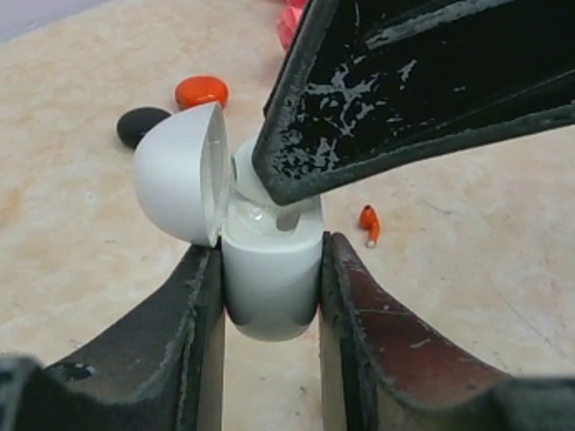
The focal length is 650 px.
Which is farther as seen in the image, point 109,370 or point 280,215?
point 280,215

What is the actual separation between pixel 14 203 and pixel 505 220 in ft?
1.19

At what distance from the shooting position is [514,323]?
15.94 inches

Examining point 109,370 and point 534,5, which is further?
point 534,5

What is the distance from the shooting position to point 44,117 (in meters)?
0.58

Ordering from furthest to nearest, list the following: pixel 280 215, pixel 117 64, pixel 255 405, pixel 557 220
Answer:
pixel 117 64 → pixel 557 220 → pixel 255 405 → pixel 280 215

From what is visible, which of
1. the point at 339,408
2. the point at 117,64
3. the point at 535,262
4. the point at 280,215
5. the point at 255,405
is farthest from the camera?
the point at 117,64

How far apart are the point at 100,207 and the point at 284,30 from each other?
26.3cm

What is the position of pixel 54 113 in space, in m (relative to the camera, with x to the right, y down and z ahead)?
(-0.213, -0.093, 0.583)

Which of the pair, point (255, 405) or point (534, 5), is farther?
point (255, 405)

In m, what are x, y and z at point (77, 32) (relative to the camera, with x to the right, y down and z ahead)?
(-0.243, -0.212, 0.734)

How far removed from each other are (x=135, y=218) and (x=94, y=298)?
0.265 ft

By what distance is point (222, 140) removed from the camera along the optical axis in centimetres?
13.8

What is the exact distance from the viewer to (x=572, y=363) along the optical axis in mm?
382

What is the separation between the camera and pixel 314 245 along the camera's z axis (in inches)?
4.90

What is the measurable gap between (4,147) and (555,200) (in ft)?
1.47

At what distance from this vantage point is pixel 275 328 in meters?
0.13

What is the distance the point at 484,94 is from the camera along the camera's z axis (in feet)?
0.37

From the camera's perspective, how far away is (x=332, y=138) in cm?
12.0

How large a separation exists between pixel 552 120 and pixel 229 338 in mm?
301

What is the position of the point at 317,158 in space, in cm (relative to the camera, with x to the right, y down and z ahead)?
(0.6, -1.1, 12.3)

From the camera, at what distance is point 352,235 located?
46.5cm

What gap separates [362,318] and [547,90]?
0.05m
